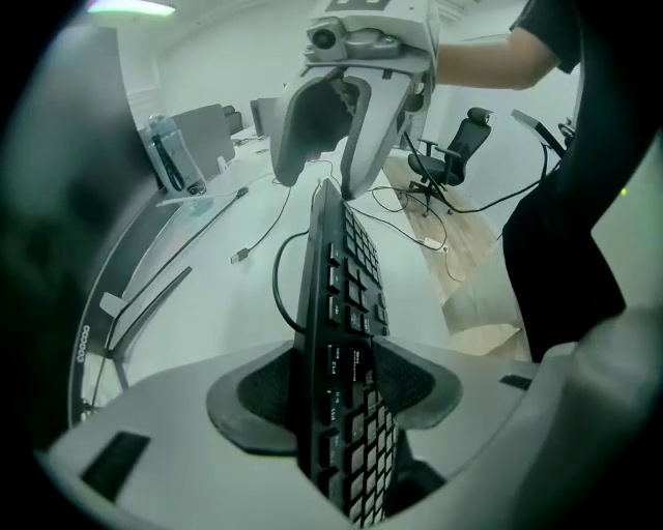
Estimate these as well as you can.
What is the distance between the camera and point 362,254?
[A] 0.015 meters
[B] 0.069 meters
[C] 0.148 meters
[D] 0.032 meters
C
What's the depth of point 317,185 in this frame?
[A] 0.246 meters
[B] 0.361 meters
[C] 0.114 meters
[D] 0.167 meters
B
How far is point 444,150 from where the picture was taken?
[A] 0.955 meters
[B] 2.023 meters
A
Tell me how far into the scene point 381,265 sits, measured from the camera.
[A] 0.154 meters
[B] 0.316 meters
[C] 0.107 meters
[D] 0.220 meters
D
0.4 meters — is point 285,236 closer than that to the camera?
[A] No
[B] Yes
B
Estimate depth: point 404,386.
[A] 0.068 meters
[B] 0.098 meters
A
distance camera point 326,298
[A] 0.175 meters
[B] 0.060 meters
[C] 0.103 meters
C
